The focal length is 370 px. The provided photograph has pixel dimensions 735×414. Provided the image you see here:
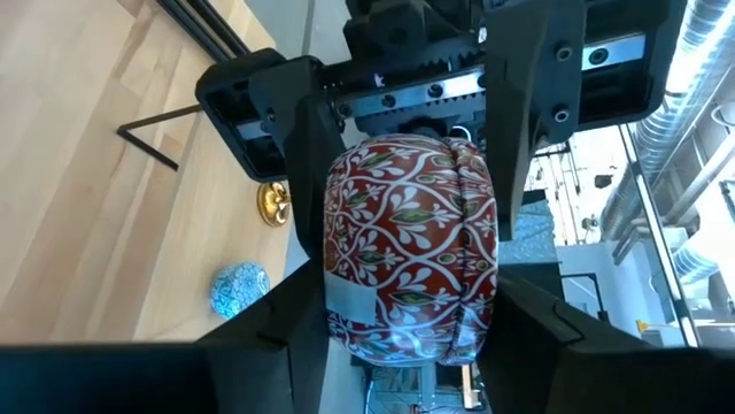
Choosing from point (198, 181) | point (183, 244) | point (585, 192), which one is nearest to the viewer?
point (183, 244)

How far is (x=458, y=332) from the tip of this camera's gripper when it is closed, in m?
0.03

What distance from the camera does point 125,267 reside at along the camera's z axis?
462 mm

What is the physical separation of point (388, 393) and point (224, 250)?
9.341 feet

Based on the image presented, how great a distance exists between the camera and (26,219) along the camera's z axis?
14.71 inches

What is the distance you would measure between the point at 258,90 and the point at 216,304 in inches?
11.17

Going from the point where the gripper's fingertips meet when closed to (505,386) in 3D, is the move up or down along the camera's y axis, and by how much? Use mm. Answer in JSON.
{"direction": "down", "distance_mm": 20}

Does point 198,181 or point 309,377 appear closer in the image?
point 309,377

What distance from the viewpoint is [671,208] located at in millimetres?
3966

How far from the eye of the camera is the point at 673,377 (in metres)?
0.04

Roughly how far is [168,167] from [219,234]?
19.5 cm

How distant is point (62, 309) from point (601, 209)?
503.4cm

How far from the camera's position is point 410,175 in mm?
88

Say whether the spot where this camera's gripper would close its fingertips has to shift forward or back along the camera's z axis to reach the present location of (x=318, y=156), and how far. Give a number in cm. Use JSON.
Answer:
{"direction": "forward", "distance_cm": 3.6}

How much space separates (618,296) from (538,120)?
4.95m

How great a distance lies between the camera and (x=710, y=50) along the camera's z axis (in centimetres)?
327.0

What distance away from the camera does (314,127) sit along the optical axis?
0.15 meters

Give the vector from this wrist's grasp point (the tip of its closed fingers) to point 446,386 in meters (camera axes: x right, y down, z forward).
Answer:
(0.577, 1.315, 2.618)

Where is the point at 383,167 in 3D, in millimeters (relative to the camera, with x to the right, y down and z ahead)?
(4, -9, 90)

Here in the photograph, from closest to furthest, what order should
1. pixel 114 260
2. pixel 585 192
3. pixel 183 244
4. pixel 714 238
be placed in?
pixel 183 244 < pixel 114 260 < pixel 714 238 < pixel 585 192

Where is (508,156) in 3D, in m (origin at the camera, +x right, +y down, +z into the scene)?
(0.045, -0.015, 0.118)

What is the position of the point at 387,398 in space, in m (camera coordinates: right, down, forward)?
(0.168, 1.499, 2.884)

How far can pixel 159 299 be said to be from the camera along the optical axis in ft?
1.11

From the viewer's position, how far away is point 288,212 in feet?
1.77

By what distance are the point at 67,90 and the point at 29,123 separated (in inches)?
2.43

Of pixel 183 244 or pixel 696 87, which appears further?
pixel 696 87

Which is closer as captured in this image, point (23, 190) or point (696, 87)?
point (23, 190)
